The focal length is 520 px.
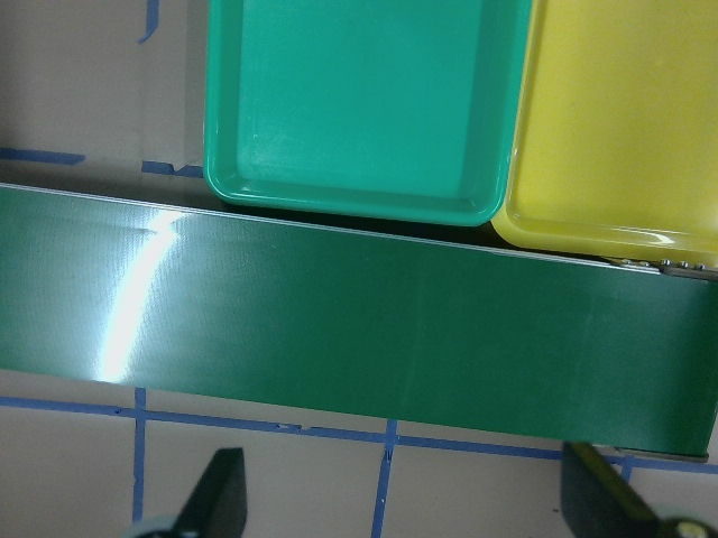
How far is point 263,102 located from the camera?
0.446 meters

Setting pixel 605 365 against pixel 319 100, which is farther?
pixel 319 100

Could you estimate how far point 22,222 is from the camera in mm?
399

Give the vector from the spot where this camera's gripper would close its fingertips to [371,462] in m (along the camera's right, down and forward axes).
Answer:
(-0.001, 0.134, 0.356)

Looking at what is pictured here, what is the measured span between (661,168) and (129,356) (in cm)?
47.8

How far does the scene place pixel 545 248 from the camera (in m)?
0.442

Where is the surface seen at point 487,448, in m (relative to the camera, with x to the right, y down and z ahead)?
(0.124, 0.177, 0.513)

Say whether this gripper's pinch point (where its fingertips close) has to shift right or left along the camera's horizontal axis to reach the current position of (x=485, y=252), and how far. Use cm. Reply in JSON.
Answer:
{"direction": "right", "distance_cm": 8.4}

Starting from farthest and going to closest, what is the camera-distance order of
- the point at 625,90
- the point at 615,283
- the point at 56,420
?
1. the point at 56,420
2. the point at 625,90
3. the point at 615,283

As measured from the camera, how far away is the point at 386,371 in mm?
421

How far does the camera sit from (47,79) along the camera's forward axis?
1.459 feet

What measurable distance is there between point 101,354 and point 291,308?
6.29 inches

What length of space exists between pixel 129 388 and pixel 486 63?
44.0 centimetres

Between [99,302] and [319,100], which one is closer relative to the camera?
[99,302]

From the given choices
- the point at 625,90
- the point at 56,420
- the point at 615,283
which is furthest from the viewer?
the point at 56,420

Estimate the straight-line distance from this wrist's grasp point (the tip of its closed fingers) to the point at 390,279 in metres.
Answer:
0.252

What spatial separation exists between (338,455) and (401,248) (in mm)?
236

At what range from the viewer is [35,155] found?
45.8 cm

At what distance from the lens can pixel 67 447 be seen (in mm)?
516

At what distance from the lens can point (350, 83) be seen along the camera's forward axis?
1.448 ft

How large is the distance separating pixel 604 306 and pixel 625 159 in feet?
0.455

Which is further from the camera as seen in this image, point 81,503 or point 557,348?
point 81,503

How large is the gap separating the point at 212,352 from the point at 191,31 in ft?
0.879

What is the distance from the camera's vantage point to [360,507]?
20.74 inches

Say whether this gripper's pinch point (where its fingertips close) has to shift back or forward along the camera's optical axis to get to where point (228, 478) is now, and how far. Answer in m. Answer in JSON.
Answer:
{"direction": "back", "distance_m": 0.031}

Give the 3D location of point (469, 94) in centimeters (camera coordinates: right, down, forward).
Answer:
(9.1, -14.8, 44.1)

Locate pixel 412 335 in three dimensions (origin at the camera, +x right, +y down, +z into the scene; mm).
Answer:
(40, 53, 415)
